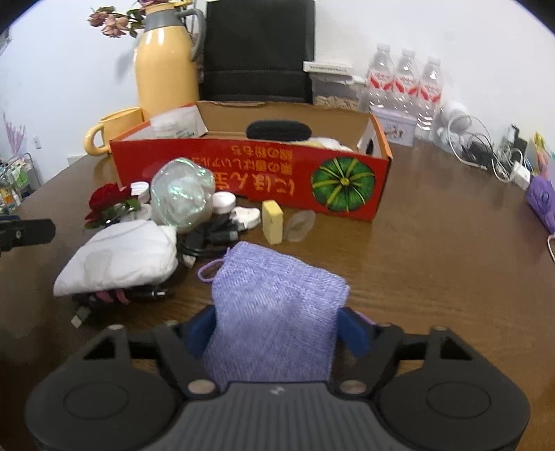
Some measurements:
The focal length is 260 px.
Pixel (275, 193) is at a depth of 25 centimetres.
Between pixel (295, 282) and pixel (372, 119), the greater distance from the camera belongs to pixel (372, 119).
Comparing pixel (352, 293) and pixel (125, 83), the more distant object is pixel (125, 83).
Looking through the camera, pixel (433, 323) is about 16 centimetres away.
Judging by eye, pixel (120, 155) is 26 centimetres from the camera.
